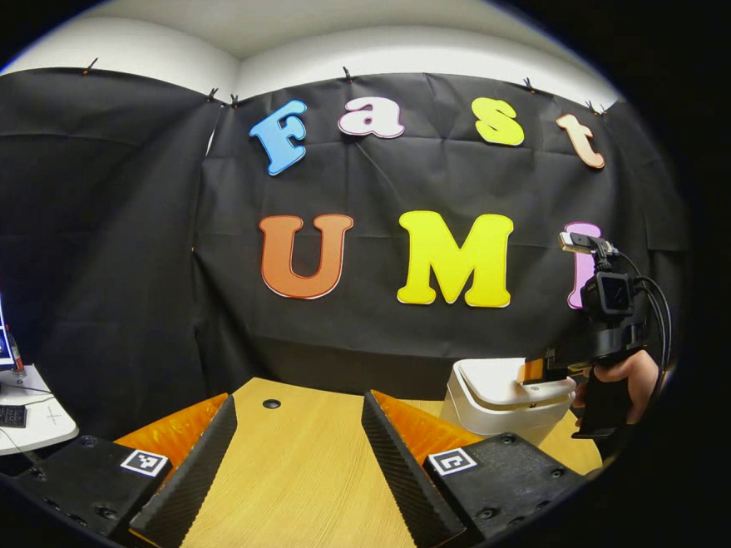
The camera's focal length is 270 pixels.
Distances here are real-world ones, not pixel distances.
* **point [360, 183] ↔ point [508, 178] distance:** 0.525 m
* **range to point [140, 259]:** 0.591 m
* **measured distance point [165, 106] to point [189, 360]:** 1.137 m
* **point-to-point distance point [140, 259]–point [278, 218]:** 0.486 m
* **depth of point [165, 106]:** 0.600 m
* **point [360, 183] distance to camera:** 0.848 m
